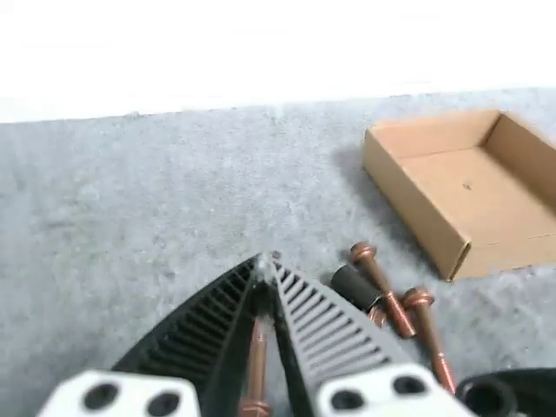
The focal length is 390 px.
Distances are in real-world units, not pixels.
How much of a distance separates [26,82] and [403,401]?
43.8 cm

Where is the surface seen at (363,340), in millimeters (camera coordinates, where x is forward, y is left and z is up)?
(88, -19, -29)

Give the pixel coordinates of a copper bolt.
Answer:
(254,356)

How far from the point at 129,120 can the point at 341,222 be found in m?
0.256

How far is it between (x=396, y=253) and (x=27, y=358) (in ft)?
0.802

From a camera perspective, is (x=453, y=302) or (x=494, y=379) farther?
(x=453, y=302)

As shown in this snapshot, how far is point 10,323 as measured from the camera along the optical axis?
0.234 m

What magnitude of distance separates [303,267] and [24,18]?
32.8 centimetres

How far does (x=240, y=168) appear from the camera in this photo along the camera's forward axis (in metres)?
0.361

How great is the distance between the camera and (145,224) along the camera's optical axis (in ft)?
0.989

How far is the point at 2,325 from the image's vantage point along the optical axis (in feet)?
0.763

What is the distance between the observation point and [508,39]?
0.486 meters

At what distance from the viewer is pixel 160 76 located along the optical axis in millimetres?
412

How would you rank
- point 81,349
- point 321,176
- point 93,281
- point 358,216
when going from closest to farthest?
point 81,349, point 93,281, point 358,216, point 321,176

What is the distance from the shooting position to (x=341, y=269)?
0.852 feet

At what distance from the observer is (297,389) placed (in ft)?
0.280

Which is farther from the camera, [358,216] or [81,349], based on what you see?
[358,216]

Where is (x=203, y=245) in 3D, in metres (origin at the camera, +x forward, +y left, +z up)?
(0.288, 0.055, -0.026)
